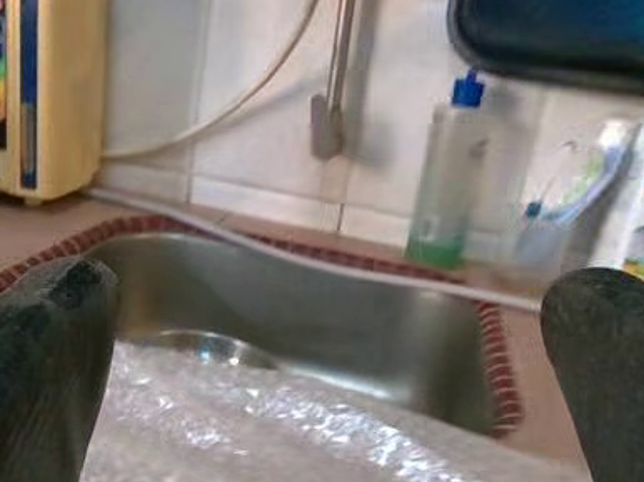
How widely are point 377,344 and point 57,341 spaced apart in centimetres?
65.8

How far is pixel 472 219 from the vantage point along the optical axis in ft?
2.437

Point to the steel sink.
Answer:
(301,316)

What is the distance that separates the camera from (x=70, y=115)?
682 millimetres

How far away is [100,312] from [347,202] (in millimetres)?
706

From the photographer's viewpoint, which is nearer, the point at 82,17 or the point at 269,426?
the point at 269,426

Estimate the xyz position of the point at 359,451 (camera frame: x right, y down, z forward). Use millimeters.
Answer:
(18, 107, 337)

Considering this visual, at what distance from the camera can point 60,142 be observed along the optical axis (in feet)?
2.197

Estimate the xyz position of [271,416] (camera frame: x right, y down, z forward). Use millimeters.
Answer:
(-28, 93, 349)

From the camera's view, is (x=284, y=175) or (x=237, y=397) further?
(x=284, y=175)

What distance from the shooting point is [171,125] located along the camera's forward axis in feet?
2.609

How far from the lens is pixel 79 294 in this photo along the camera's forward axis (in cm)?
8.2

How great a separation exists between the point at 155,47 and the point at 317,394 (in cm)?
55.3

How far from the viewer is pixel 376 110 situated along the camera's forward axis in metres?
0.758

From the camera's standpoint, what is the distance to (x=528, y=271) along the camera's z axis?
27.46 inches

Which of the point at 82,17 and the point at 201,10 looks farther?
the point at 201,10

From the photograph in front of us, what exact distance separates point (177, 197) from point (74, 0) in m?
0.262

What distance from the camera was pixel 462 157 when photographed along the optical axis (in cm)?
69.3
